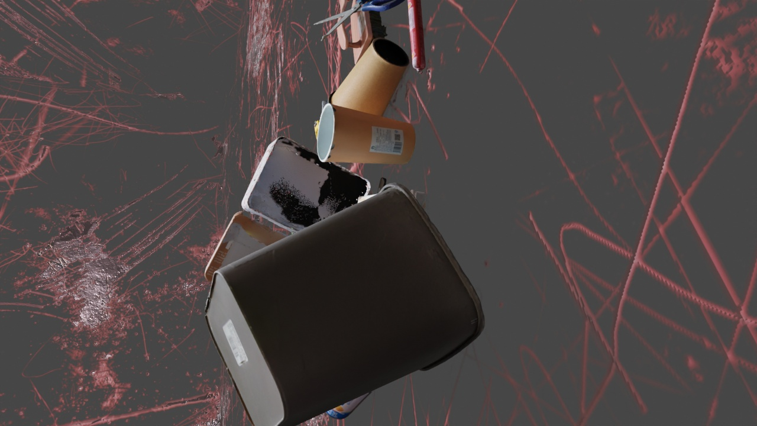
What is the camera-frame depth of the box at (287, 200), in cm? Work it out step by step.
Edge pixels: (204, 270), (369, 182)
True size across the line of sight: about 30.7 cm
Size in pixels = sqrt((369 - 204)^2 + (270 - 182)^2) = 187 px
Focal length: about 540 px
Distance = focal length * true size / size in pixels = 540 * 30.7 / 187 = 88.7 cm
